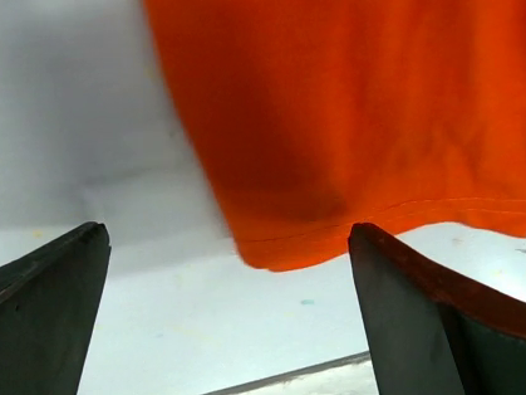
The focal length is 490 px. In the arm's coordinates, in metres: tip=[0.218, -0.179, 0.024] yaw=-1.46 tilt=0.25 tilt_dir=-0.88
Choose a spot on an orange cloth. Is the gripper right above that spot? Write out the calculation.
Orange cloth: pixel (403, 48)
Spot straight below the gripper: (224, 217)
Gap right in the picture ≈ 0.044 m
Gap up in the picture ≈ 0.057 m
Picture right, in the arm's axes = (cos(yaw), sin(yaw)) = (cos(-1.46), sin(-1.46)) = (0.111, -0.994)
Picture up, in the arm's axes = (-sin(yaw), cos(yaw)) = (0.994, 0.111)
Move = gap right · picture right + gap up · picture up = 0.044 · (0.111, -0.994) + 0.057 · (0.994, 0.111) = (0.062, -0.037) m
Goal = tip + move = (0.218, -0.179) + (0.062, -0.037) = (0.280, -0.216) m
Distance to move = √(0.062² + (-0.037)²) = 0.072 m
Lined up (within 0.02 m)? 0.072 ≥ 0.02, so no
